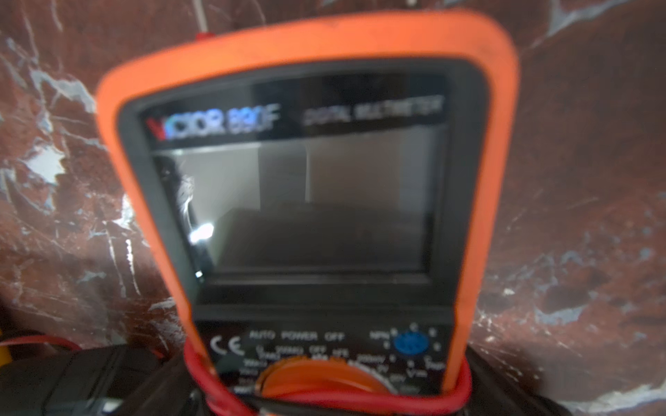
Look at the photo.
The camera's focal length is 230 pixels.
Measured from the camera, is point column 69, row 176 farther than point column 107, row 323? No.
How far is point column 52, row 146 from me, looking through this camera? 10.2 cm.
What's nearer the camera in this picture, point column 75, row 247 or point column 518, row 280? Point column 518, row 280.
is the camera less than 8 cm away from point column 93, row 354 No.
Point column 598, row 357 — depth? 10.5 cm.
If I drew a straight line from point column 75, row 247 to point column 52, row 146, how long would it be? 4.9 cm.
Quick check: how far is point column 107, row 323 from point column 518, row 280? 21.6 cm.
